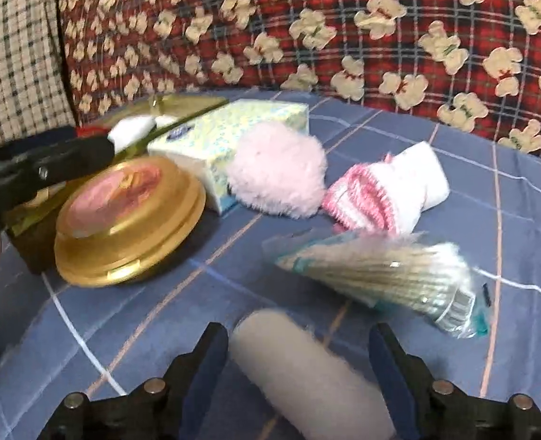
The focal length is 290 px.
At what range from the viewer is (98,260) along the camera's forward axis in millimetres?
141

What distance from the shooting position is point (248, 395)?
11.8 cm

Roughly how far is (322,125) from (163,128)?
197 millimetres

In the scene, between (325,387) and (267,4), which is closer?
(325,387)

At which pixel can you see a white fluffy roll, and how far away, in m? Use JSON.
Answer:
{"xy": [317, 395], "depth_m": 0.091}

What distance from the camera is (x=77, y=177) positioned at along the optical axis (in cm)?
11.6

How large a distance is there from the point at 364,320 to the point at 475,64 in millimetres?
389

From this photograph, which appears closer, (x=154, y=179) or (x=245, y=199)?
(x=154, y=179)

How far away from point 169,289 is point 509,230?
26.7cm

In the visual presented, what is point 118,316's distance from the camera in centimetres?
15.9

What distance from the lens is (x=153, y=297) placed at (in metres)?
0.169

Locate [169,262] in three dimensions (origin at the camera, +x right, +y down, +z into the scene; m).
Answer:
(-0.070, 0.028, 0.191)

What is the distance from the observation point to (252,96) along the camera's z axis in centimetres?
49.9

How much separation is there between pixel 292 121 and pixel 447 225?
0.528 feet

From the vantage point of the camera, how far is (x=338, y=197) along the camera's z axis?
188mm

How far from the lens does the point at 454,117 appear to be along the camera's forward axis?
0.357m

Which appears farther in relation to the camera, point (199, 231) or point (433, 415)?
point (199, 231)

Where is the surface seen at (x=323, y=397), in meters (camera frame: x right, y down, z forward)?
(0.018, 0.064, 0.090)
